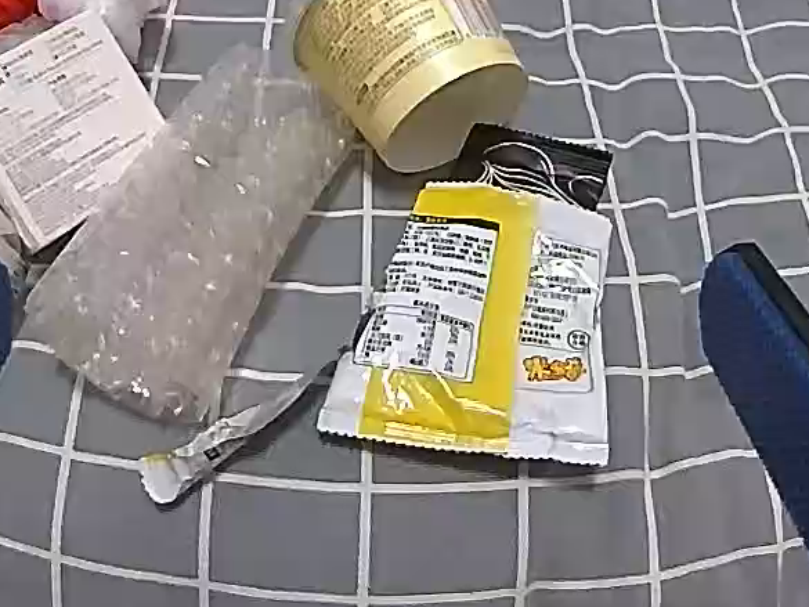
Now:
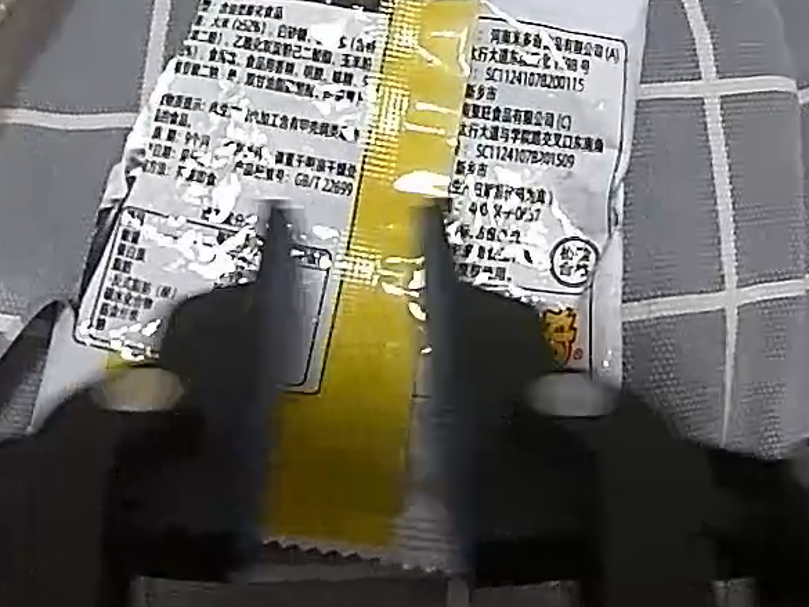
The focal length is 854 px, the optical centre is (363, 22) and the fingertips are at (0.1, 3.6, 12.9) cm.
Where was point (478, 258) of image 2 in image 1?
[535, 335]
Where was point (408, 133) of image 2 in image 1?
[497, 288]
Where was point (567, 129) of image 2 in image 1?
[574, 284]
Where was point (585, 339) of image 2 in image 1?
[577, 375]
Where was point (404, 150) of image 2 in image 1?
[496, 294]
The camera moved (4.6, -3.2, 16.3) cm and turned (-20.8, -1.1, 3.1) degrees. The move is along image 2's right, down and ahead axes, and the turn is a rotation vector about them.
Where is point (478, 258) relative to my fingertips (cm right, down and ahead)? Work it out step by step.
Same point in image 1: (535, 335)
Lens distortion: too large to triangulate
Estimated depth: about 11.5 cm
Right of the camera = (x - centre x) * depth / focal length = (478 - 363) * 11.5 / 854 = 1.5 cm
Down from the camera = (y - centre y) * depth / focal length = (258 - 22) * 11.5 / 854 = 3.2 cm
Offset = (right, down, depth) - fingertips = (1.5, 3.2, 11.5) - (0.1, 3.6, 12.9) = (1.4, -0.4, -1.4) cm
Between the fingers? yes
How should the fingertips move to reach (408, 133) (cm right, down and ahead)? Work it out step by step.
Same point in image 1: (497, 288)
Lens distortion: too large to triangulate
Estimated depth: about 12.4 cm
Right of the camera = (x - centre x) * depth / focal length = (408 - 363) * 12.4 / 854 = 0.7 cm
Down from the camera = (y - centre y) * depth / focal length = (133 - 22) * 12.4 / 854 = 1.6 cm
Offset = (right, down, depth) - fingertips = (0.7, 1.6, 12.4) - (0.1, 3.6, 12.9) = (0.6, -2.0, -0.5) cm
Between the fingers? no
